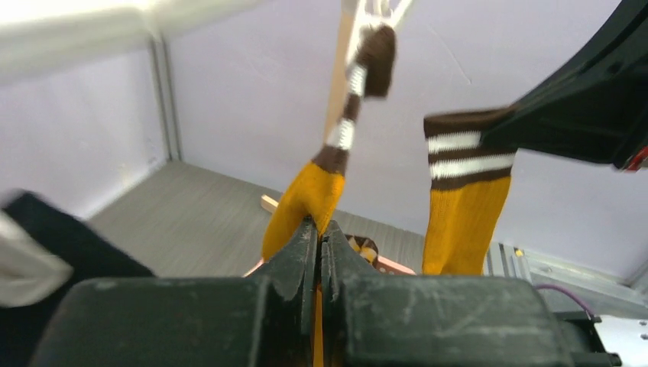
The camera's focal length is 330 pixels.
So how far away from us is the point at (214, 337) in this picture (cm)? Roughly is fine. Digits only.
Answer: 3
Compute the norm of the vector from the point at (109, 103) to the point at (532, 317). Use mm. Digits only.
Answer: 732
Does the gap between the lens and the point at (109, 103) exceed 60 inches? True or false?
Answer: false
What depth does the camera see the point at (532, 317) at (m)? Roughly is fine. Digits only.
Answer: 0.03
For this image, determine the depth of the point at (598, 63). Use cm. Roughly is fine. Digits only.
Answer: 19
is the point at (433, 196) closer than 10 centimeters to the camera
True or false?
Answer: false
